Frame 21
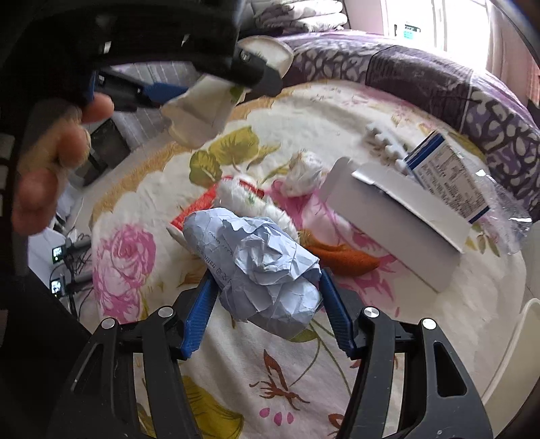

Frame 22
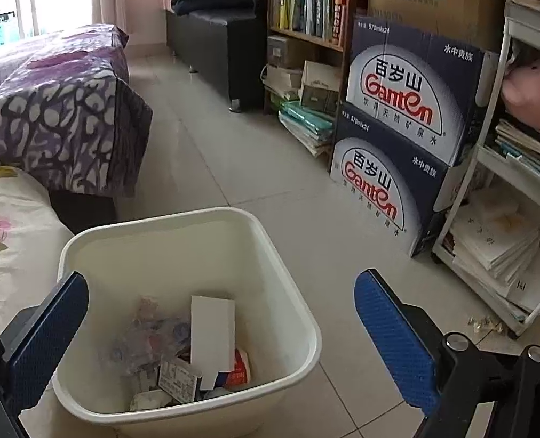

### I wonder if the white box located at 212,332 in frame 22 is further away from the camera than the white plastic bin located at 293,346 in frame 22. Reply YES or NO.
YES

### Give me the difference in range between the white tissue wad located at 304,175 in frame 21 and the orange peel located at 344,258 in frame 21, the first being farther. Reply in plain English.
Close to 4.8 cm.

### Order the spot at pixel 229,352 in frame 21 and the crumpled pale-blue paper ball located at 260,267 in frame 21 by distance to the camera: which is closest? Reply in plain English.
The crumpled pale-blue paper ball located at 260,267 in frame 21 is the nearer one.

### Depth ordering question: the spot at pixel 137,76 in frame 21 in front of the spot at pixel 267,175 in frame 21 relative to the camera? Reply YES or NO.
NO

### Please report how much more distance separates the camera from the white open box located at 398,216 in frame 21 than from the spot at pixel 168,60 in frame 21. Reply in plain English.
10.6 cm, approximately.

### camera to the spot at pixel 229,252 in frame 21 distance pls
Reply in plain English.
Estimated at 10.0 cm.

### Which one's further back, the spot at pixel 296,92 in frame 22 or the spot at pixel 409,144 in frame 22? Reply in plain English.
The spot at pixel 296,92 in frame 22 is further away.

